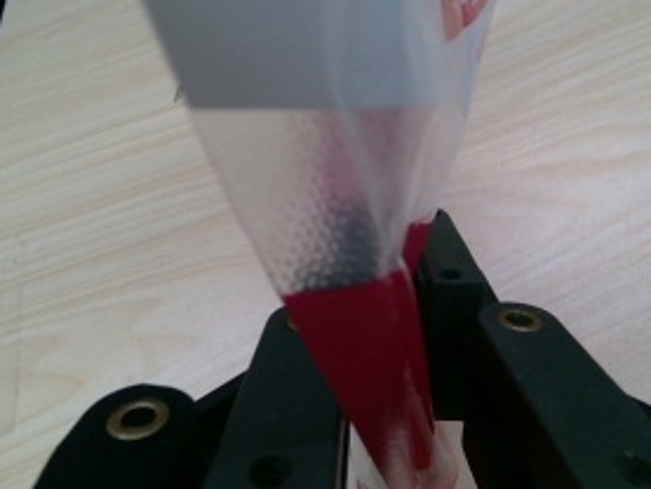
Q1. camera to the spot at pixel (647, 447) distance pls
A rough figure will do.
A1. ~5 cm

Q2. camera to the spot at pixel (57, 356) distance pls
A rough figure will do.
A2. ~18 cm

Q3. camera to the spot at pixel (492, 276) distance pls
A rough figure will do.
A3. ~17 cm

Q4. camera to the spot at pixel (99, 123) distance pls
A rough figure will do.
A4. ~26 cm

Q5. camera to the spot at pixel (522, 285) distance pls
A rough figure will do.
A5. ~16 cm

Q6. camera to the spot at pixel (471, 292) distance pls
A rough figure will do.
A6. ~8 cm

